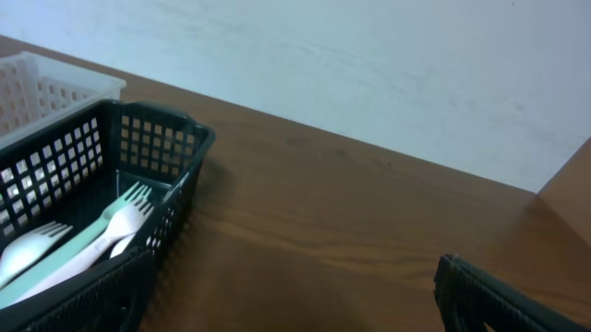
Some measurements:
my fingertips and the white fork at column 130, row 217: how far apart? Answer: 243 millimetres.
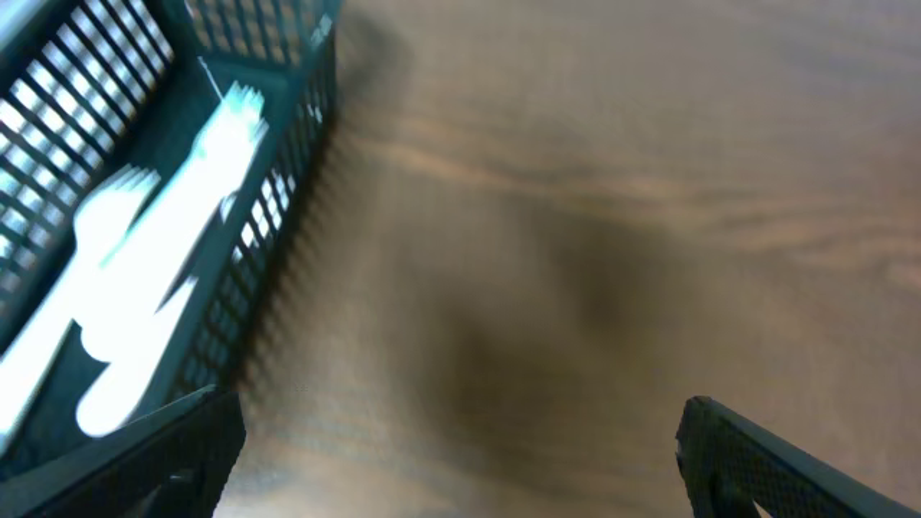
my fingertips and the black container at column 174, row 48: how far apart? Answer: 311 millimetres.
